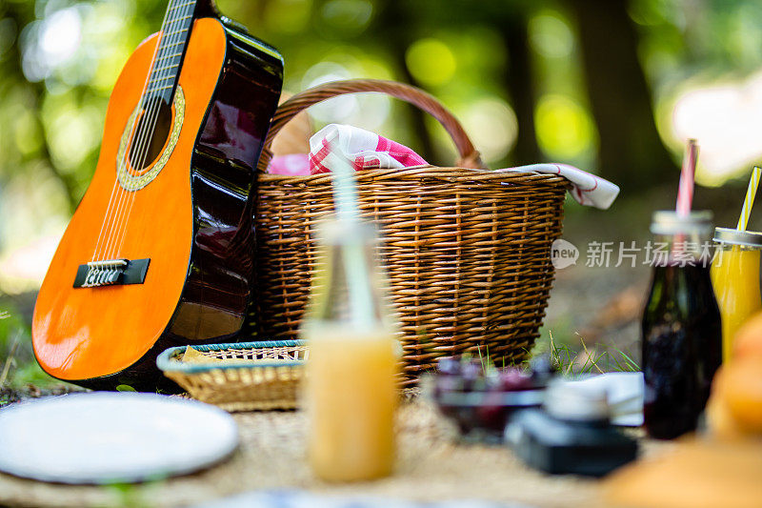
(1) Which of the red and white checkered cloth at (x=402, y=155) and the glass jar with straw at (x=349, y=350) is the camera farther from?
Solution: the red and white checkered cloth
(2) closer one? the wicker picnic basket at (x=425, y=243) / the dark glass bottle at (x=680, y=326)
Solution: the dark glass bottle
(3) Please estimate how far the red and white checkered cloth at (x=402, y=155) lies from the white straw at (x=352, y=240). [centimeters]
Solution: 48 cm
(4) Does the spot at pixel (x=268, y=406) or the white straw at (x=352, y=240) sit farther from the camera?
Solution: the spot at pixel (x=268, y=406)
